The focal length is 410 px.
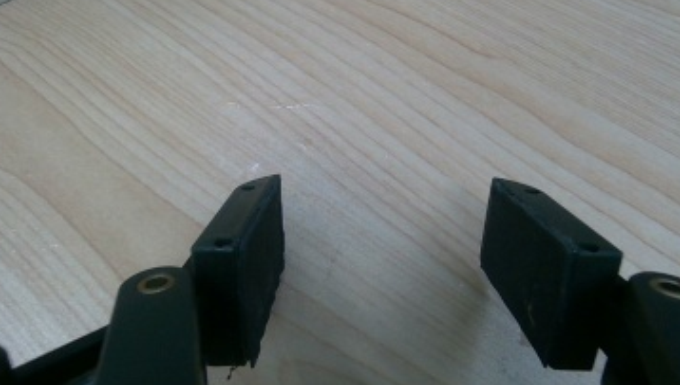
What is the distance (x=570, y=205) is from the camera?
124mm

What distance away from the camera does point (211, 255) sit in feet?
0.214

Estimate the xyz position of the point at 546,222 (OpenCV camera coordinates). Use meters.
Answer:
(0.037, 0.005, 0.073)

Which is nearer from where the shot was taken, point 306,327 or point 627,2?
point 306,327

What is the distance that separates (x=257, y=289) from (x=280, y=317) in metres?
0.031

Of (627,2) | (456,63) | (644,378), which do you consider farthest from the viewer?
(627,2)

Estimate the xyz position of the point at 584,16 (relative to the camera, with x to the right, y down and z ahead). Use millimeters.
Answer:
(104, -76, 174)

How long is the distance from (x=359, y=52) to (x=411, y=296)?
0.092 meters

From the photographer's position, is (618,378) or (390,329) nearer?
(618,378)

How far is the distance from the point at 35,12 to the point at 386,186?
0.144 meters

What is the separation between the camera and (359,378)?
9.6 cm

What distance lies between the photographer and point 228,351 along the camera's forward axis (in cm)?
7.0

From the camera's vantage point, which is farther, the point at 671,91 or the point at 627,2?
the point at 627,2

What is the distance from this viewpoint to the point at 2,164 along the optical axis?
118 millimetres

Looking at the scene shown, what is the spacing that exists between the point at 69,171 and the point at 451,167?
11.3 centimetres

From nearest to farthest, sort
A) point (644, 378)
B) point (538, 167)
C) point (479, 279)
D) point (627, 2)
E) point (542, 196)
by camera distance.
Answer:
point (644, 378) → point (542, 196) → point (479, 279) → point (538, 167) → point (627, 2)

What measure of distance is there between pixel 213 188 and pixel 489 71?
107mm

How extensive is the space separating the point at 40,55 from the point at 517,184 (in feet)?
0.512

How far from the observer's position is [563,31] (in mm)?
167

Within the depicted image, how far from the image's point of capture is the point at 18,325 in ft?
0.316

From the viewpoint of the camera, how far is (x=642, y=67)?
160 mm

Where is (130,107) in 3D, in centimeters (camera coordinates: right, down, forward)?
(-6.7, -2.7, 13.2)

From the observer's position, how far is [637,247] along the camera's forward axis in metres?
0.119
